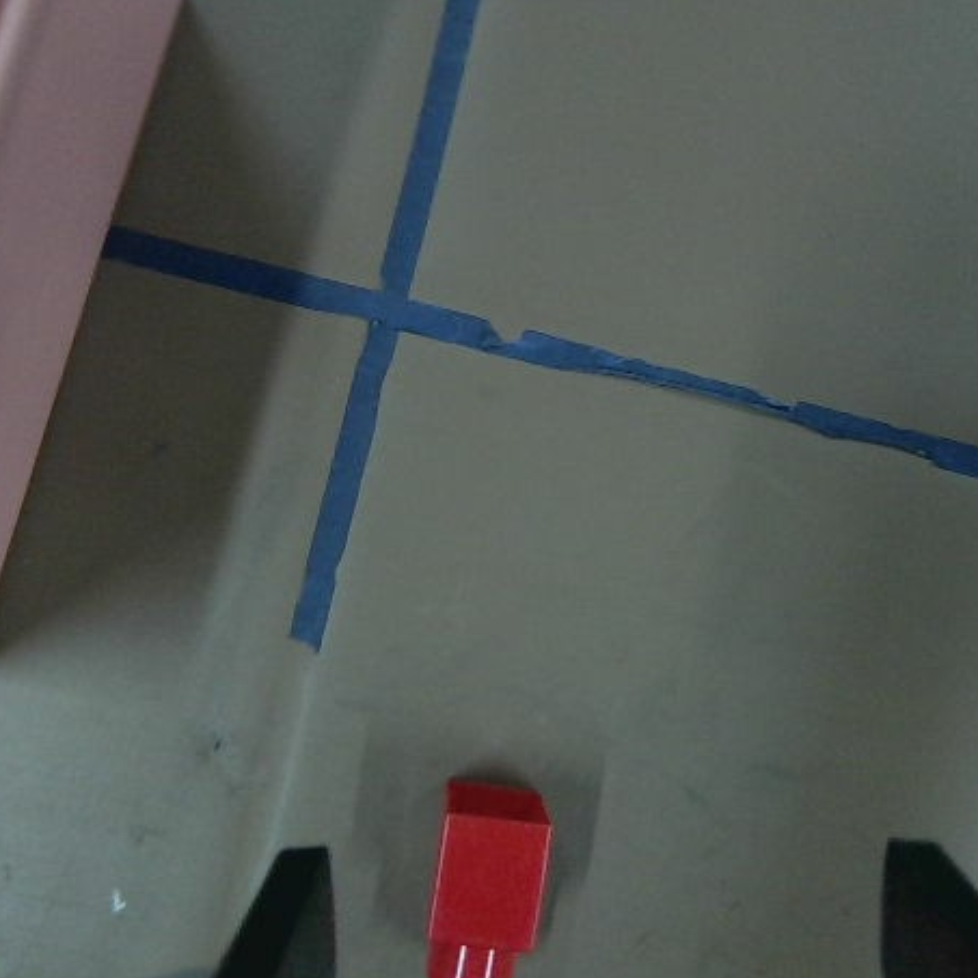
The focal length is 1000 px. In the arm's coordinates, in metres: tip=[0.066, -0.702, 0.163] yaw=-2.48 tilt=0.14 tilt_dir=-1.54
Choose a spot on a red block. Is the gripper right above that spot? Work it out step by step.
Red block: pixel (497, 832)
Where the gripper would land: (527, 709)
Offset right in the picture ~ -0.011 m
Offset up in the picture ~ -0.030 m
Picture right, in the arm's axes = (cos(yaw), sin(yaw)) = (cos(-2.48), sin(-2.48)) = (-0.789, -0.614)
Picture up, in the arm's axes = (-sin(yaw), cos(yaw)) = (0.614, -0.789)
Move = offset right * picture right + offset up * picture up = -0.011 * (-0.789, -0.614) + (-0.030) * (0.614, -0.789) = (-0.010, 0.030) m
Goal = tip + move = (0.066, -0.702) + (-0.010, 0.030) = (0.056, -0.672) m
Length of the move = sqrt((-0.010)**2 + 0.030**2) = 0.032 m
Lined up (within 0.02 m)? 0.032 >= 0.02, so no
